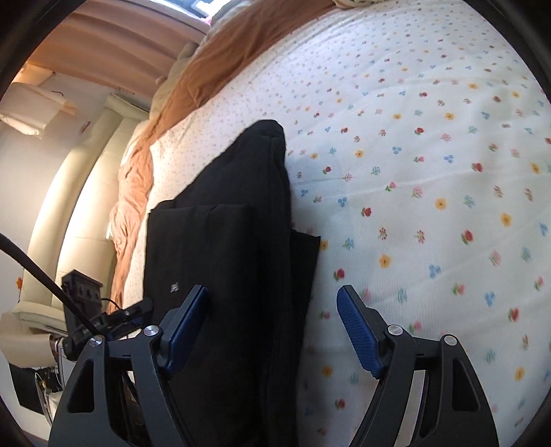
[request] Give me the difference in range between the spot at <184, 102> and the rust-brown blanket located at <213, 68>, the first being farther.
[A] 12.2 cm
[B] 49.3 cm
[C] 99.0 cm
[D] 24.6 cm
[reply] [A] 12.2 cm
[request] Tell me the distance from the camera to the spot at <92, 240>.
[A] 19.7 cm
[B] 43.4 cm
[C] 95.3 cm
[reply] [C] 95.3 cm
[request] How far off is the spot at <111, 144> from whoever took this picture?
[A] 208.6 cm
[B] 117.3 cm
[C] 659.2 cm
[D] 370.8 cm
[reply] [B] 117.3 cm
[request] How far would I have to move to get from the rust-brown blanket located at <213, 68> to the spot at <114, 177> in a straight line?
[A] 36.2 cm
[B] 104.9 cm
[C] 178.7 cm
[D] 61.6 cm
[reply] [B] 104.9 cm
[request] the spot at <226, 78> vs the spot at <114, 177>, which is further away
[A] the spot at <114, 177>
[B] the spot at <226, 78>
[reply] [A] the spot at <114, 177>
